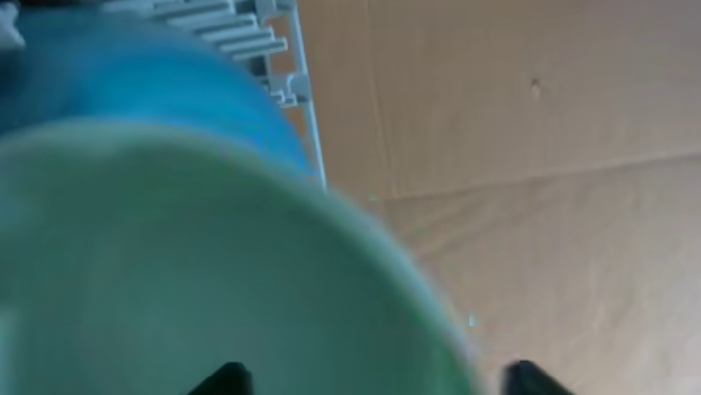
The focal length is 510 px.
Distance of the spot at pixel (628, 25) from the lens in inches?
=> The spot at pixel (628, 25) sits about 23.7 inches away.
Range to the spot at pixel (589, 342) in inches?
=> It's 25.5 inches away.
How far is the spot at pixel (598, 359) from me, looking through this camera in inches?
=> Roughly 25.6 inches.
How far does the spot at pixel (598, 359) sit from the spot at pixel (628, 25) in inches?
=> Around 16.7 inches.
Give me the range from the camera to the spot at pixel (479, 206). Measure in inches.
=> It's 25.2 inches away.
